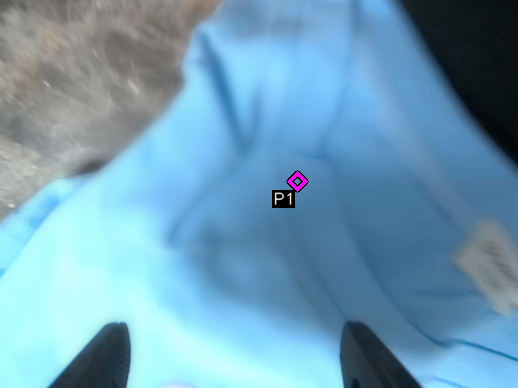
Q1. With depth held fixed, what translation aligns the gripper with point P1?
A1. Correction is 0.025 metres to the right and 0.023 metres up.

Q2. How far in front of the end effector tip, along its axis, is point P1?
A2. 0.044 metres more.

